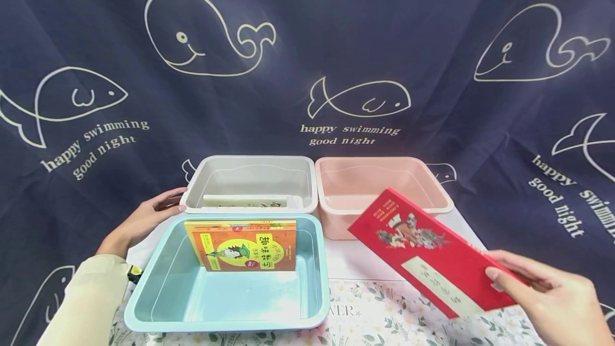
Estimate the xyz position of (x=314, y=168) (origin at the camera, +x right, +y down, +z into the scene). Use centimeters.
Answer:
(3.4, -1.2, 62.5)

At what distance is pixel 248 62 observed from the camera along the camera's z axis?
442mm

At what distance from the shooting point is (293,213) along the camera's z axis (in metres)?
0.51

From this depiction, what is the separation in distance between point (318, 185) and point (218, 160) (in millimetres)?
308

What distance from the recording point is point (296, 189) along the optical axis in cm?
75.2

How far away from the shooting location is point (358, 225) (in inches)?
17.47

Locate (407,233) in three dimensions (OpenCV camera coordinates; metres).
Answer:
(0.176, 0.112, 0.378)

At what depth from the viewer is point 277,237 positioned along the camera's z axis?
49.6 cm

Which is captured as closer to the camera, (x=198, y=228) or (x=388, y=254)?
(x=388, y=254)

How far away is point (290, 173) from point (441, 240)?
0.46m

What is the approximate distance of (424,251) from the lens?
37.1 cm

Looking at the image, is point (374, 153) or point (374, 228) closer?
point (374, 228)

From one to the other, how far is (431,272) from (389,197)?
0.539ft

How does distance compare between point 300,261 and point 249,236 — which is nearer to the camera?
point 249,236

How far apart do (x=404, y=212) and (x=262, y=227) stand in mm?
286

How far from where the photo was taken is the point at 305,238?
0.53 m

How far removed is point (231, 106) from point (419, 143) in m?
0.51

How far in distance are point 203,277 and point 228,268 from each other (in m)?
0.06

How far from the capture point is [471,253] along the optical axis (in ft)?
1.04

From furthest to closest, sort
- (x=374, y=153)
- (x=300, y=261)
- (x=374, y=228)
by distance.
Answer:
(x=374, y=153)
(x=300, y=261)
(x=374, y=228)

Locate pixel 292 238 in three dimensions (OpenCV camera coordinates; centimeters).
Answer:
(-2.1, 16.2, 50.1)

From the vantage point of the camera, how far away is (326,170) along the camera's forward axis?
0.70 metres

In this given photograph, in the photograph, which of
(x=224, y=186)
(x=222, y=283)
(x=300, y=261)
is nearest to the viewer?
(x=222, y=283)
